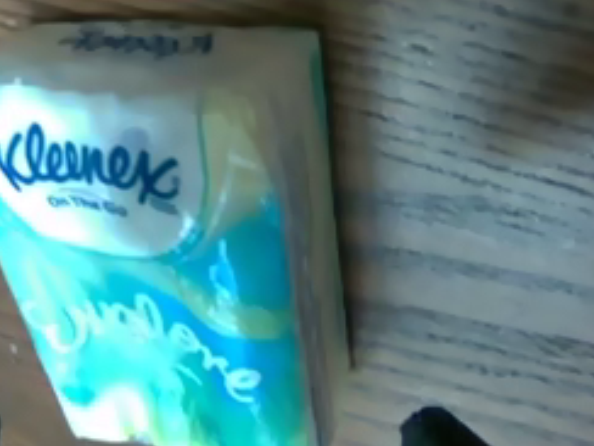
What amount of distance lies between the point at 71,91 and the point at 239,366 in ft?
0.151

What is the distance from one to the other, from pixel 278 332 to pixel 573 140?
0.157 ft

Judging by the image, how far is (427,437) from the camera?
91 millimetres

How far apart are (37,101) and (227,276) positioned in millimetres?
35

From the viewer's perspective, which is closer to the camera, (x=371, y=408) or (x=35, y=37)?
(x=35, y=37)

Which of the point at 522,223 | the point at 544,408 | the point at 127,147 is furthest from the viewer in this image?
the point at 544,408

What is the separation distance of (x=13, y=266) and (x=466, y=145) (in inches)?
2.80

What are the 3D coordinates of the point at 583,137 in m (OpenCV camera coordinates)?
(0.038, -0.012, 0.109)

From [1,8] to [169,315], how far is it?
0.060 m

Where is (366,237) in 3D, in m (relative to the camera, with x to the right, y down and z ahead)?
(0.011, 0.002, 0.132)

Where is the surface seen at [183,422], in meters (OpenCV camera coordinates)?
(-0.019, 0.033, 0.134)

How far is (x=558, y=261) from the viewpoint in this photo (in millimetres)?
123

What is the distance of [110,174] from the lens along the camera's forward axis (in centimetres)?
10.2

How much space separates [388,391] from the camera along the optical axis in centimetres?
15.3

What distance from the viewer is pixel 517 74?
0.349 ft

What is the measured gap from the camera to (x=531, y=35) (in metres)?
0.103

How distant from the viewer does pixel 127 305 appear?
0.389ft

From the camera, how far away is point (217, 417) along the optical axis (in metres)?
0.128

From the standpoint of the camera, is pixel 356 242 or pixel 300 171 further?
pixel 356 242

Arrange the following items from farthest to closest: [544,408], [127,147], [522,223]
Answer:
[544,408]
[522,223]
[127,147]

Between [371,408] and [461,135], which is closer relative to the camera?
[461,135]

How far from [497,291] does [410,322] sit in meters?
0.017

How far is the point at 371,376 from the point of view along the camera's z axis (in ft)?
0.498
